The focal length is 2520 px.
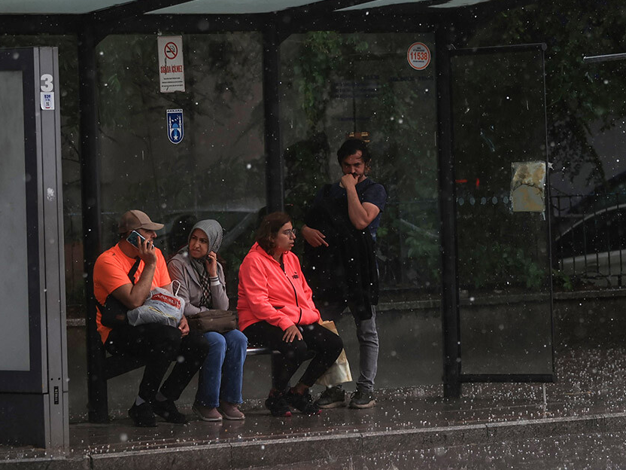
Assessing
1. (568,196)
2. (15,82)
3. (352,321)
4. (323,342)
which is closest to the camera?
(15,82)

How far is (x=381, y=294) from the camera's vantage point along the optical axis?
2057 centimetres

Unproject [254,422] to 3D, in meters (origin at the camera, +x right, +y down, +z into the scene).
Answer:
(-0.41, 1.30, 17.59)

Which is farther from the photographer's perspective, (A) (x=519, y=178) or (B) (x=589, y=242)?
(B) (x=589, y=242)

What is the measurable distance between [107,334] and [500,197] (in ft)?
12.5

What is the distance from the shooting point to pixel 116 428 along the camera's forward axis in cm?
1722

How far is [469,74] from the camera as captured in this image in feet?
64.5

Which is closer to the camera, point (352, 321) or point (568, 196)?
point (352, 321)

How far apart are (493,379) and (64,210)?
3.73 meters

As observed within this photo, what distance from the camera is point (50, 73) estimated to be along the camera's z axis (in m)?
15.3

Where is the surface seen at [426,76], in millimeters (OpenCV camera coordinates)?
(904, -1264, 20142)

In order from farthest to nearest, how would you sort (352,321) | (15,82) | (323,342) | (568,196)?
(568,196) > (352,321) > (323,342) > (15,82)

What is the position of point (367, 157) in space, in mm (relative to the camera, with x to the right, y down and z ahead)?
(415, -593, 19204)

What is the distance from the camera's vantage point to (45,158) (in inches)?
604

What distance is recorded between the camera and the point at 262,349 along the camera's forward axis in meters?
18.1

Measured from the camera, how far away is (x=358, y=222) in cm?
1872

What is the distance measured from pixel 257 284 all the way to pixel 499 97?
2.64m

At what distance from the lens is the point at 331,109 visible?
20285 millimetres

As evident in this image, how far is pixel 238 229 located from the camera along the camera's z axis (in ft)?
64.5

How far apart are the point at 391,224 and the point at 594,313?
23.9 feet

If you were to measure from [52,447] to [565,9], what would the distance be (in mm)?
16099

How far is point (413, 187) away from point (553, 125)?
41.2ft
